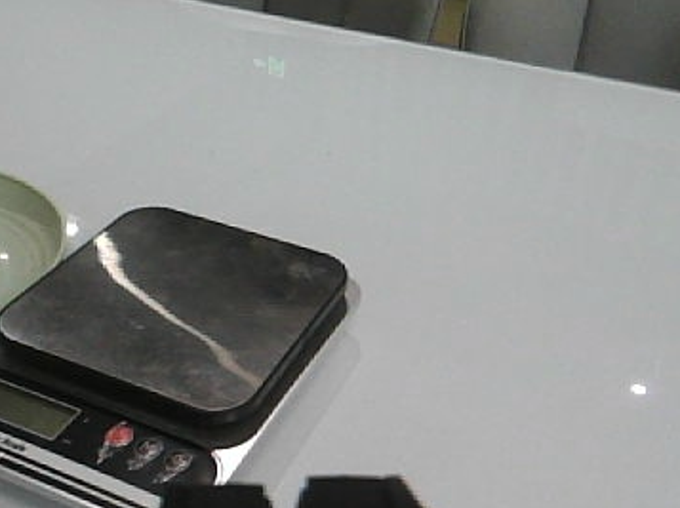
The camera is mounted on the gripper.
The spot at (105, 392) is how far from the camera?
about 40.9 centimetres

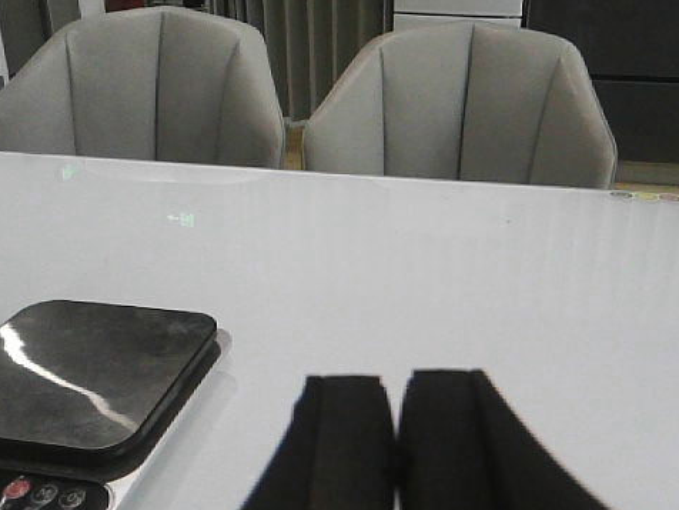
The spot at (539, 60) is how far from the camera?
about 110.7 centimetres

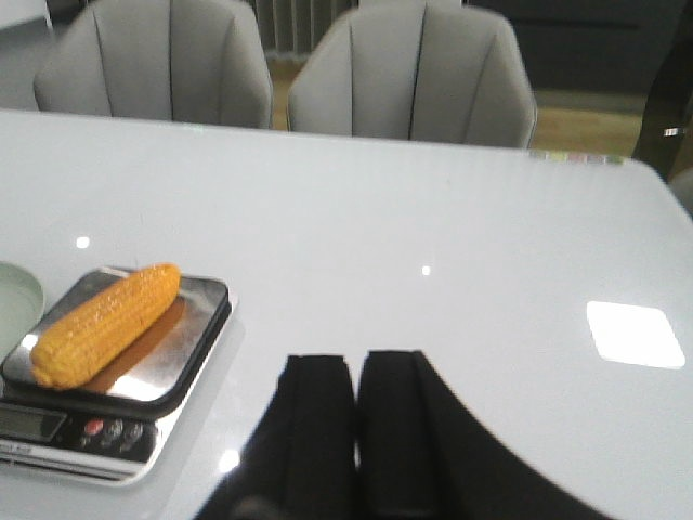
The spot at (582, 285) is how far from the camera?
about 56.6 centimetres

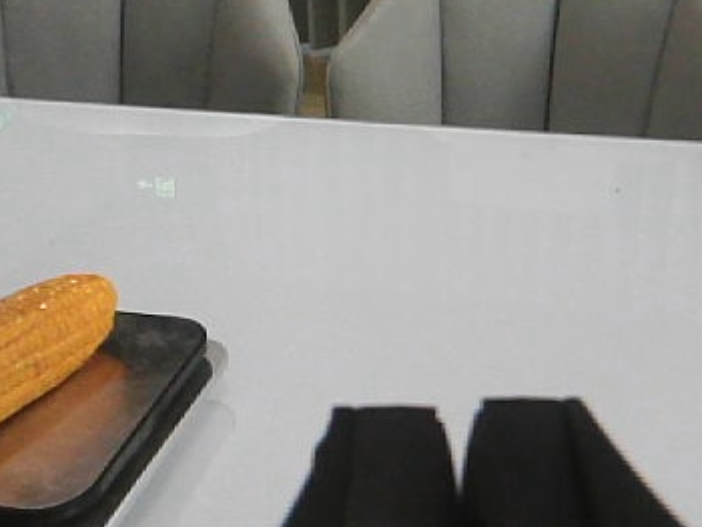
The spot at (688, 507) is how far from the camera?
about 41.9 centimetres

